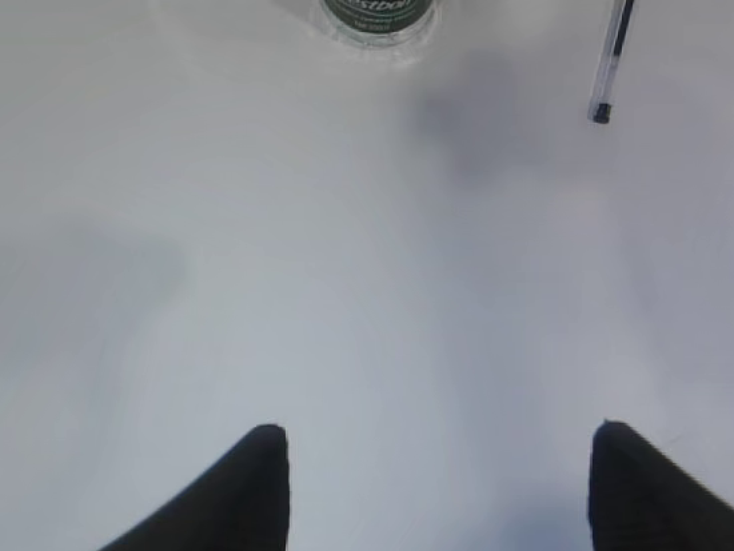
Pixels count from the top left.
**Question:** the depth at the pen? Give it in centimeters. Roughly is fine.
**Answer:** 36 centimeters.

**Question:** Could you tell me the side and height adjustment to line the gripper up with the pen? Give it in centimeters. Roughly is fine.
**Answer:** 9 centimeters right, 4 centimeters up.

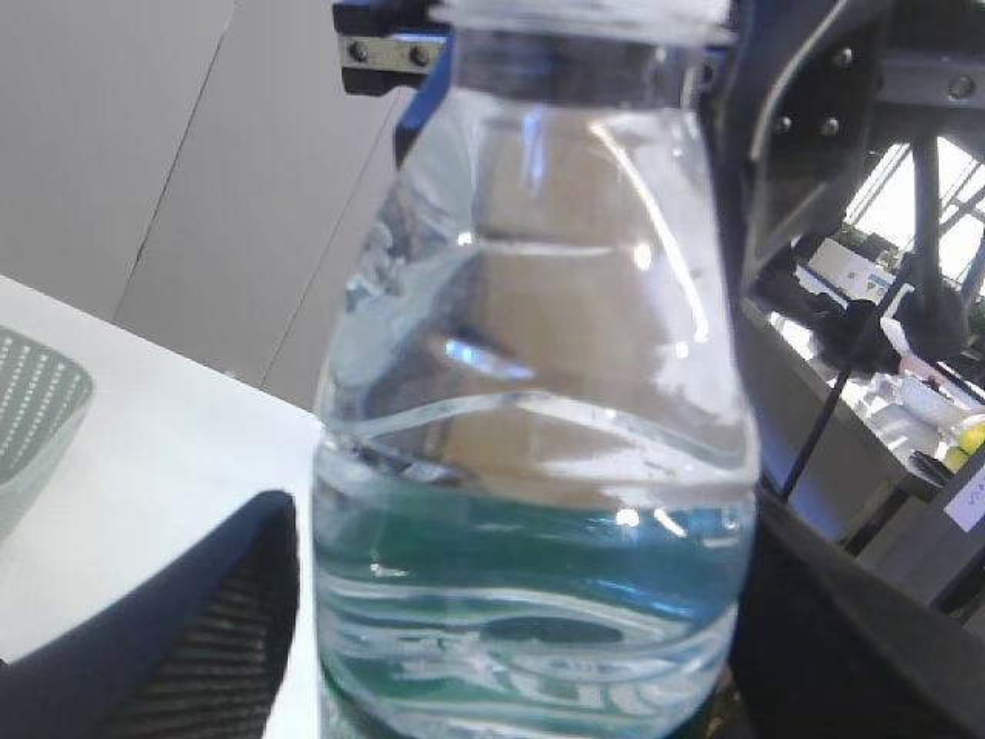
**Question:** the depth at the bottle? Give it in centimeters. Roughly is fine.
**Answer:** 9 centimeters.

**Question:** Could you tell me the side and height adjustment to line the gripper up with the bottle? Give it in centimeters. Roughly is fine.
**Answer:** 0 centimeters right, 3 centimeters up.

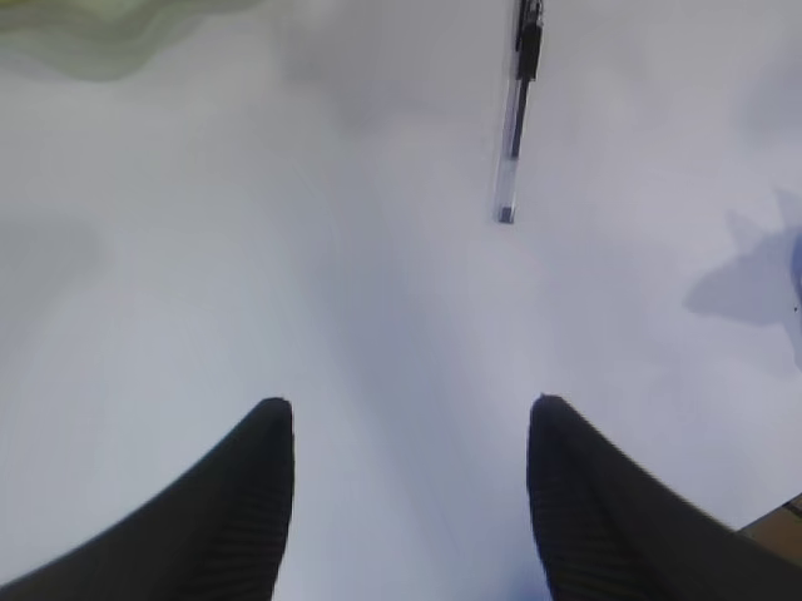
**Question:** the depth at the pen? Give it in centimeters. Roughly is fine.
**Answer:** 35 centimeters.

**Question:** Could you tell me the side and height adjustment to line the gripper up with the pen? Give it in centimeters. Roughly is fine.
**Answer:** 6 centimeters right, 5 centimeters up.

